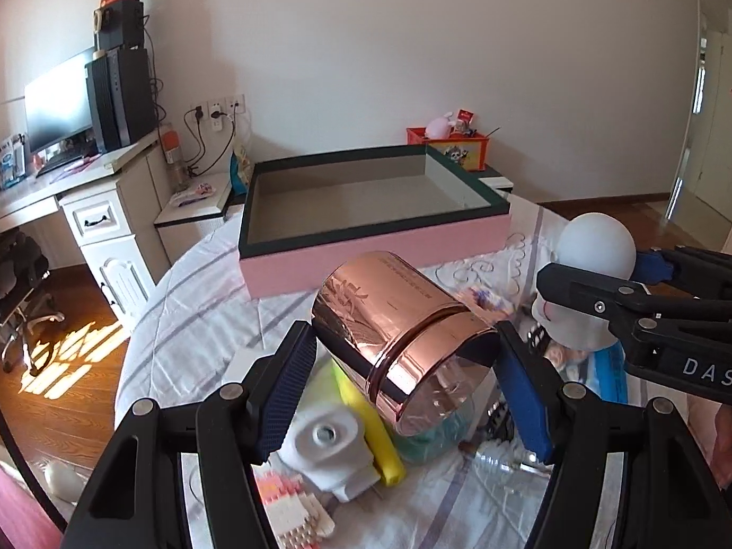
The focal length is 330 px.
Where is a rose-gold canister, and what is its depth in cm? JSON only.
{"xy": [414, 347], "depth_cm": 8.3}
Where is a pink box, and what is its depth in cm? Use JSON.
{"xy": [323, 209], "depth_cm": 43.5}
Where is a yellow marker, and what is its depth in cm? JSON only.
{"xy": [387, 462], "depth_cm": 15.2}
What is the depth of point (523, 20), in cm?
132.6
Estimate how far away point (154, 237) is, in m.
0.97
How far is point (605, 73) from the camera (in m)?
1.59
